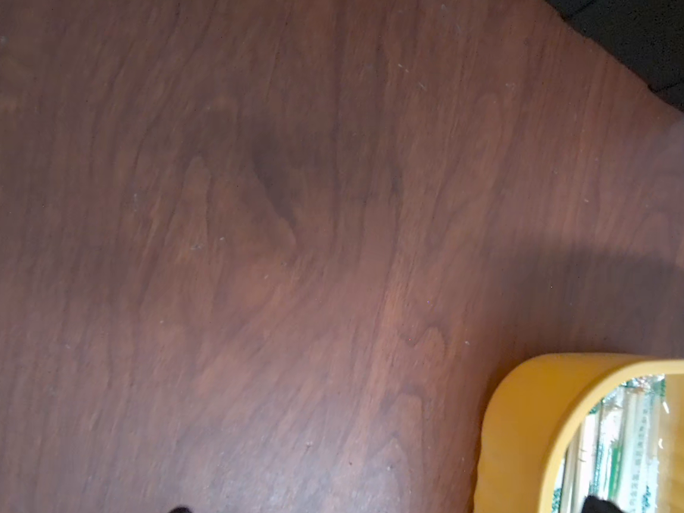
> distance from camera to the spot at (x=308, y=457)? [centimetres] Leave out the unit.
18.5
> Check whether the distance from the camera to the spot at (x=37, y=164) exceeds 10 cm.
yes
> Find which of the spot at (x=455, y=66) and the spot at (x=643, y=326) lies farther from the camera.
spot at (x=643, y=326)
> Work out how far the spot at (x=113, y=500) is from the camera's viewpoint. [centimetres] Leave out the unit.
17.0
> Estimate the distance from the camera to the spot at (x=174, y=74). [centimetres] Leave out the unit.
17.0
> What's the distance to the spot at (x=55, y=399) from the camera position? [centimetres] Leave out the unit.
16.5
